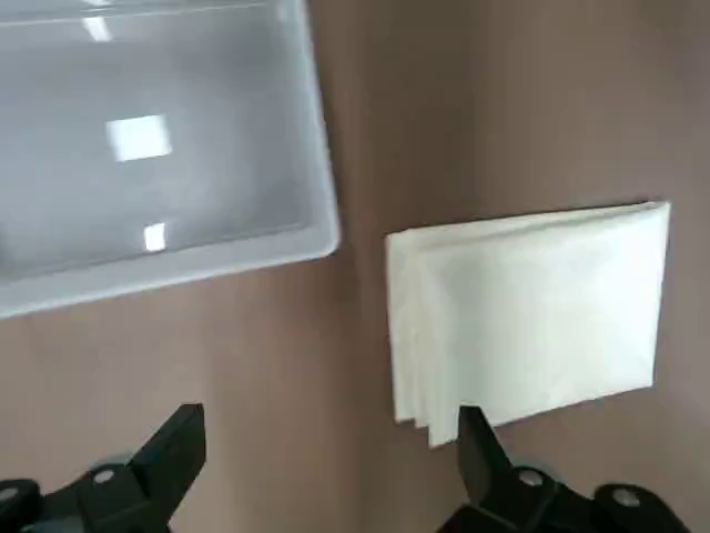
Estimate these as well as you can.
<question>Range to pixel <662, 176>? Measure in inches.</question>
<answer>It's about 20.8 inches away.</answer>
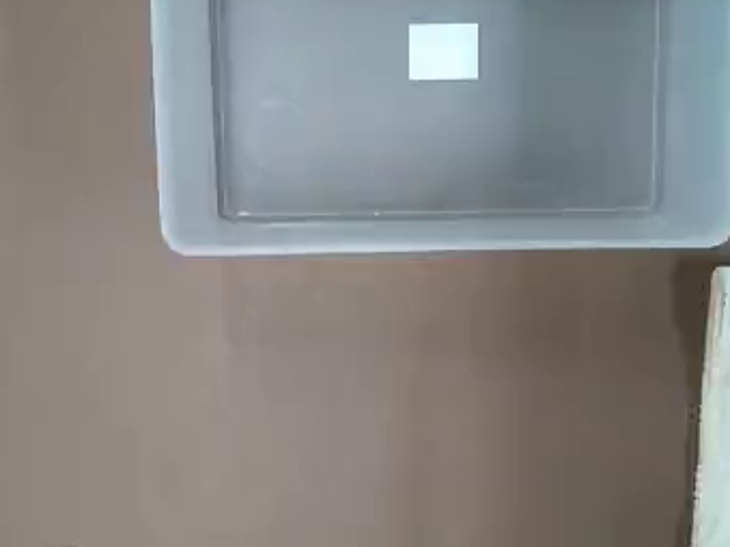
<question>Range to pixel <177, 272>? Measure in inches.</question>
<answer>It's about 22.7 inches away.</answer>
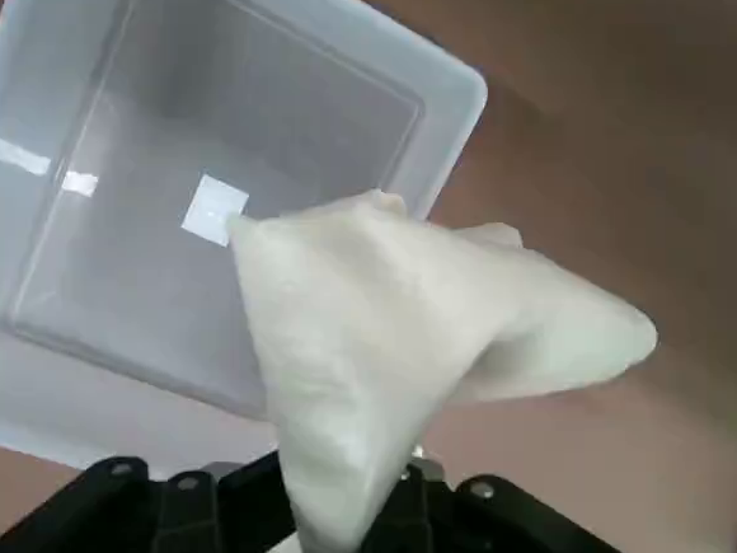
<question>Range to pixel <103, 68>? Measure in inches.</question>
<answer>It's about 13.5 inches away.</answer>
